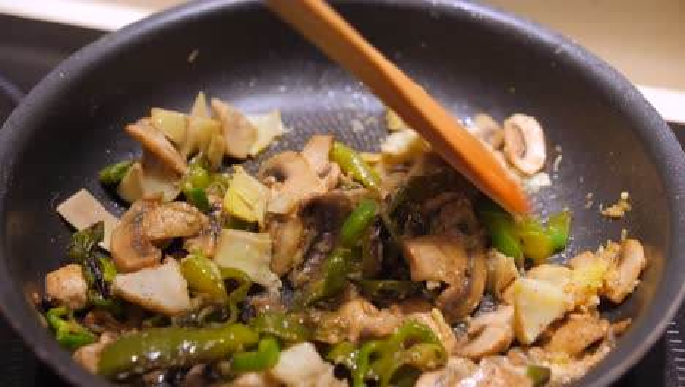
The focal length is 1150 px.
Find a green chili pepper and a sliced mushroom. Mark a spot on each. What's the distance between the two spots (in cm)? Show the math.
Green chili pepper: at (173, 348), depth ~ 42.7 cm
Sliced mushroom: at (450, 270), depth ~ 46.7 cm
Difference across the image ~ 10.9 cm
Depth difference = 46.7 - 42.7 = 4.0 cm
Total distance = sqrt(difference across the image**2 + depth difference**2) = sqrt(10.9**2 + 4.0**2) = 11.6 cm
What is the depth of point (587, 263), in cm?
48.5
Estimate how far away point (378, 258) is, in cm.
47.3
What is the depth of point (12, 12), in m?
0.607
